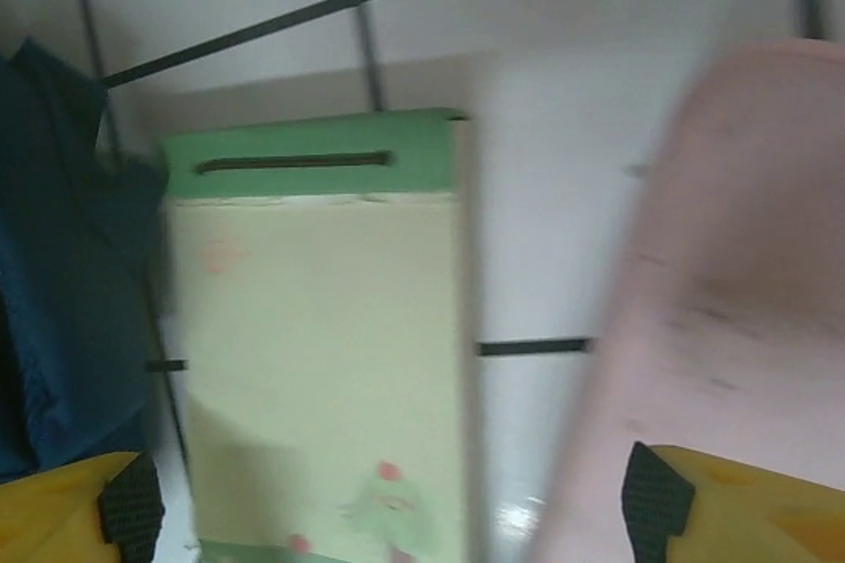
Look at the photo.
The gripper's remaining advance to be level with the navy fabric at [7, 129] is 3.0 inches.
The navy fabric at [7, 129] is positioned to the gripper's left.
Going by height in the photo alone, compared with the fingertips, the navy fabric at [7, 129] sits higher.
